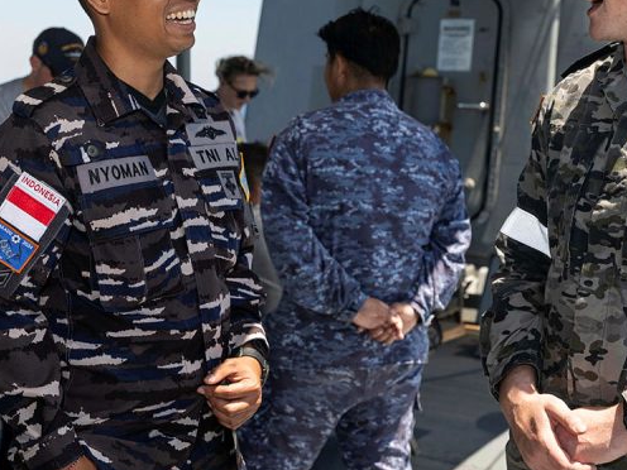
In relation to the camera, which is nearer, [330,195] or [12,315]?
[12,315]

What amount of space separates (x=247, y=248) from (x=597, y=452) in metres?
0.84

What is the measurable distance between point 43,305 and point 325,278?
967mm

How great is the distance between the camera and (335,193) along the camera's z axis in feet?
8.56

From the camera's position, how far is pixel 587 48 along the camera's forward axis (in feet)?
17.0

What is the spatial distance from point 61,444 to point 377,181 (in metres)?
1.20

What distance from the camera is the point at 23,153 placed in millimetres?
1739

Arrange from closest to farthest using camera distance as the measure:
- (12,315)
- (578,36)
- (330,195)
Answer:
(12,315) < (330,195) < (578,36)

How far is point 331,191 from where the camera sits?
8.57 feet

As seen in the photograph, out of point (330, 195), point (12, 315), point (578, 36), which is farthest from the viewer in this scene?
point (578, 36)

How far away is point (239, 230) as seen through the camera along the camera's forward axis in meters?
2.00

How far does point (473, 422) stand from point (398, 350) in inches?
66.2

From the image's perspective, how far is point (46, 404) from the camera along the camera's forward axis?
173 cm

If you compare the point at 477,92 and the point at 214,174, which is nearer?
the point at 214,174

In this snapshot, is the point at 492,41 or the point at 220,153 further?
the point at 492,41

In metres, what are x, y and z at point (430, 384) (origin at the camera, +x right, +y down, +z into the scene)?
(0.59, 0.75, 4.81)

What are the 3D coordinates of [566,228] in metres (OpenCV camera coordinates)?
(0.48, -0.01, 1.79)

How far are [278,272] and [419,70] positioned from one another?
10.8 feet

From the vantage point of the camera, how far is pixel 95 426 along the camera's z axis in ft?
5.91

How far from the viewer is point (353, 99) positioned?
269 centimetres

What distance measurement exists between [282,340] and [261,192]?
0.43 m

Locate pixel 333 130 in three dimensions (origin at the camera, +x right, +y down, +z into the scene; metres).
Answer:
(0.05, -0.28, 2.61)

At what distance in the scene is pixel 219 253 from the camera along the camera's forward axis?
1.92 meters
